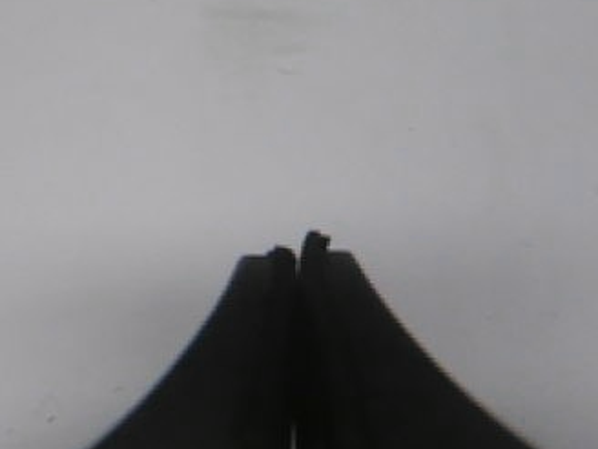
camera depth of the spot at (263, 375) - 9.1 centimetres
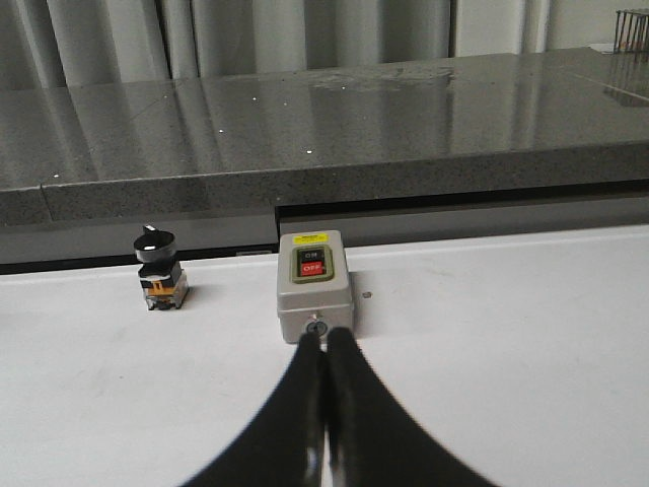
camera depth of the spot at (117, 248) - 53.1 centimetres
